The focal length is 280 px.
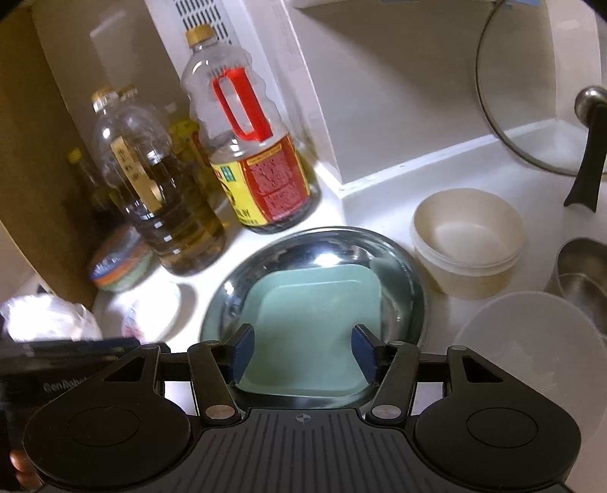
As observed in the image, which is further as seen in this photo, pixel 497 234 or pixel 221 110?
pixel 221 110

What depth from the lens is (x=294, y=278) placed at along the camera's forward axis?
0.31m

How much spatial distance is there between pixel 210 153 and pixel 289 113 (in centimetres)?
17.9

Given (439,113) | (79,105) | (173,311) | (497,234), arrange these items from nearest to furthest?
(497,234) → (439,113) → (173,311) → (79,105)

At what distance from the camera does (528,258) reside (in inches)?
9.08

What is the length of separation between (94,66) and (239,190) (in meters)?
0.48

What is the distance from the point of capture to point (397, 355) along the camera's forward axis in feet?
0.27

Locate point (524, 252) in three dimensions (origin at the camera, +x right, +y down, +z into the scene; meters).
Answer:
(0.248, -0.006, 0.238)

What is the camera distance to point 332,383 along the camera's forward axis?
22.0 centimetres

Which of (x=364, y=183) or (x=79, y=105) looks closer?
(x=364, y=183)

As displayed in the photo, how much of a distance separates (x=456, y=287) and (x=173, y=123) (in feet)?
1.79

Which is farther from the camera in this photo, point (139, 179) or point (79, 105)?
point (79, 105)

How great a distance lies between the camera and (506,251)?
0.24 meters

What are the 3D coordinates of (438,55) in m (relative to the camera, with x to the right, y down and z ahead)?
(0.164, -0.236, 0.237)

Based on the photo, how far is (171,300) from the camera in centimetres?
36.9

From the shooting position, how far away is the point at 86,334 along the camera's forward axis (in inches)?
11.71

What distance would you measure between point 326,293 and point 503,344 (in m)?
0.18

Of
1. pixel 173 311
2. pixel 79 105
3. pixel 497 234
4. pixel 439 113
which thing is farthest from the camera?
pixel 79 105

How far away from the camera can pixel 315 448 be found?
0.148ft

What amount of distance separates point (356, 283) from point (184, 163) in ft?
0.90

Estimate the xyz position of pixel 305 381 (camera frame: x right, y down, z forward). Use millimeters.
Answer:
(7, 108, 230)

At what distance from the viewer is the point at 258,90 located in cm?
30.1

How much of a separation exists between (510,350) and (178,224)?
1.247 ft
